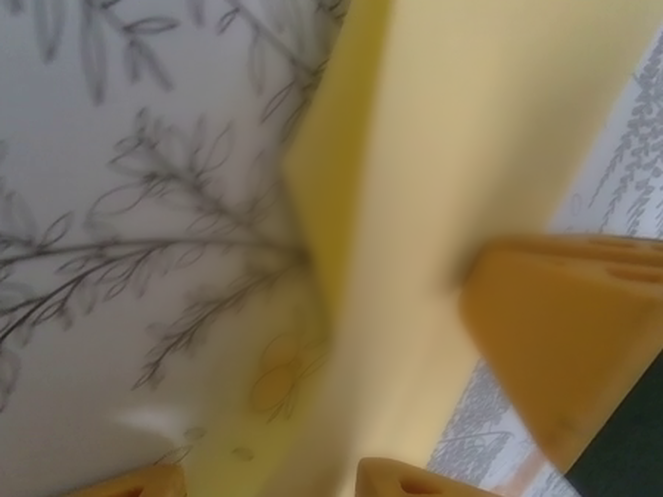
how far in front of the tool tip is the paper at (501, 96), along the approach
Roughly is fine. 0.04 m or so.
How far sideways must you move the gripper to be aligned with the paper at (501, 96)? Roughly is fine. 0.04 m to the right, more or less.
